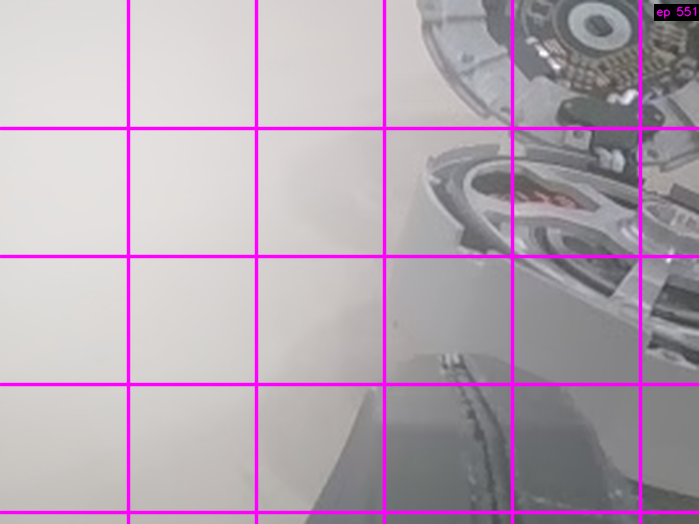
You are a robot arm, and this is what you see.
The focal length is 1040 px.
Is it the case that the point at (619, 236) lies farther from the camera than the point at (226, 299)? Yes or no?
No.
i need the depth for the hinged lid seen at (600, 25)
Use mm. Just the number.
219
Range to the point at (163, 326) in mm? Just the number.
242
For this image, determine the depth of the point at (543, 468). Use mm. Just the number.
72
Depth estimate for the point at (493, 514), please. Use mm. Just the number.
67
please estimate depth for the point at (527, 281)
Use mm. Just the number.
158
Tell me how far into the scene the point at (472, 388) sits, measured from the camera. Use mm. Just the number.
84
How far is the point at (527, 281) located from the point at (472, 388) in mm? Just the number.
76
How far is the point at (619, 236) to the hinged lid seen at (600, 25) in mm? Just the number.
64
